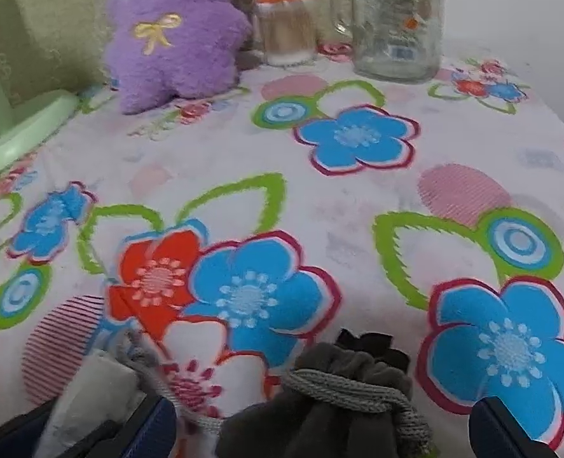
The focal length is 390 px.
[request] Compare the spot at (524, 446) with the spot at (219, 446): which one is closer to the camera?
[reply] The spot at (524, 446) is closer to the camera.
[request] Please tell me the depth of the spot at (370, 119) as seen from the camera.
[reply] Looks like 10.8 inches.
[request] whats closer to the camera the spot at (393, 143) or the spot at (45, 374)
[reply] It's the spot at (45, 374).
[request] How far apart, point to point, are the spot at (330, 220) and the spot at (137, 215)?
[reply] That's roughly 4.6 inches.
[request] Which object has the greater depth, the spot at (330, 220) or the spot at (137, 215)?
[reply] Looks like the spot at (137, 215).
